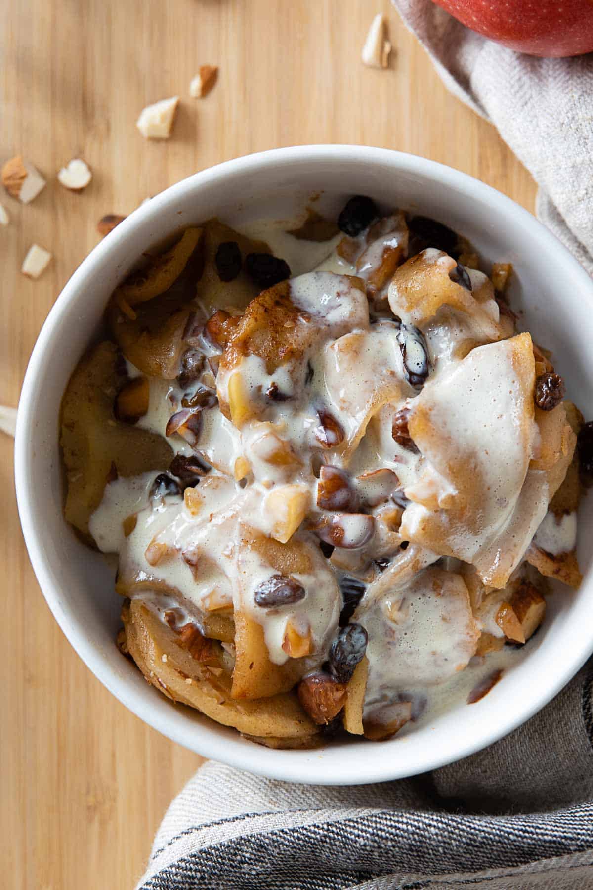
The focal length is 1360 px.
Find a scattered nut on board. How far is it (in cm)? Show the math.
Position in the image: (377, 44)
Endpoints: (376, 66), (378, 13)
Apparent span = √((378 − 376)² + (66 − 13)²) = 53 px
Actual span ≈ 1.5 cm
Distance from the camera = focal length × actual span ÷ apparent span = 1360 × 1.5 ÷ 53 = 38.5 cm
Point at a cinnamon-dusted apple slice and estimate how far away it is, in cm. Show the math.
Position in the image: (478, 460)
Endpoints: (484, 581), (487, 344)
Apparent span = √((487 − 484)² + (581 − 344)²) = 237 px
Actual span ≈ 5.3 cm
Distance from the camera = focal length × actual span ÷ apparent span = 1360 × 5.3 ÷ 237 = 30.4 cm
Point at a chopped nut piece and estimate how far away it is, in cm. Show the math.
Position in the image: (287, 509)
Endpoints: (280, 542), (293, 485)
Apparent span = √((293 − 280)² + (542 − 485)²) = 58 px
Actual span ≈ 1.3 cm
Distance from the camera = focal length × actual span ÷ apparent span = 1360 × 1.3 ÷ 58 = 30.5 cm
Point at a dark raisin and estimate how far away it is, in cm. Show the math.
Position in the image: (413, 355)
Endpoints: (407, 325), (420, 388)
Apparent span = √((420 − 407)² + (388 − 325)²) = 64 px
Actual span ≈ 1.5 cm
Distance from the camera = focal length × actual span ÷ apparent span = 1360 × 1.5 ÷ 64 = 31.9 cm
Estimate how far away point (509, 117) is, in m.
0.35
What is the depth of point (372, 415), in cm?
31.0
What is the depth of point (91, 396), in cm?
32.4
